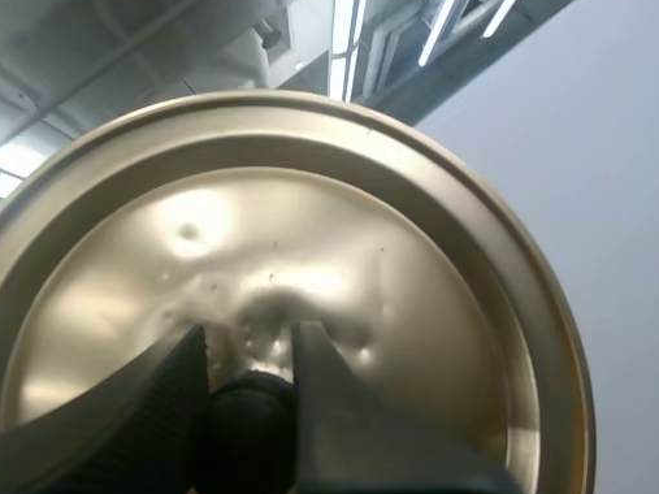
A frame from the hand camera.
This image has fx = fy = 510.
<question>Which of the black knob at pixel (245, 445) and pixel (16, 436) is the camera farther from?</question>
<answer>the black knob at pixel (245, 445)</answer>
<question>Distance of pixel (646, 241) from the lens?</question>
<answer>49.1 centimeters</answer>
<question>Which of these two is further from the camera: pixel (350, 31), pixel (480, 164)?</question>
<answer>pixel (350, 31)</answer>
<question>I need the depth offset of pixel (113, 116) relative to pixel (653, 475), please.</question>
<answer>198.4 centimeters</answer>
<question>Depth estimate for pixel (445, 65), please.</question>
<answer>510.3 centimeters</answer>
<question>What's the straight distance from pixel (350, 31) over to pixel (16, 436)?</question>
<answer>325.3 centimeters</answer>
